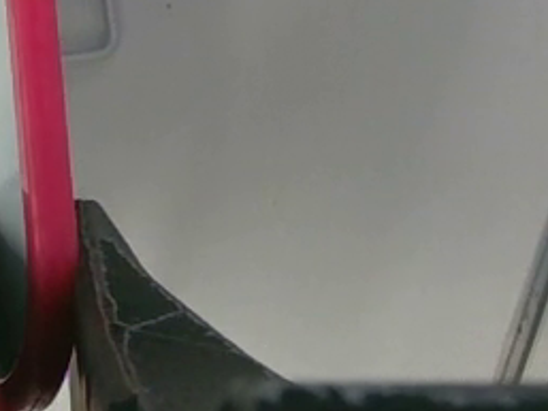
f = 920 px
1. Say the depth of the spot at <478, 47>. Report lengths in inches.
It's 15.1 in away.
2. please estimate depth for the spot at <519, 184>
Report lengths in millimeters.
It's roughly 385 mm from the lens.
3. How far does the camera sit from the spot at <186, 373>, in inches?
Close to 3.2 in.
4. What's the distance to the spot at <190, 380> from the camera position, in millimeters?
The spot at <190, 380> sits about 79 mm away.
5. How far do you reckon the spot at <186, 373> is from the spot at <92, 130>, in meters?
The distance is about 0.313 m.
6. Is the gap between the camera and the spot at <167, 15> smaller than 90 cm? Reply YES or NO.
YES
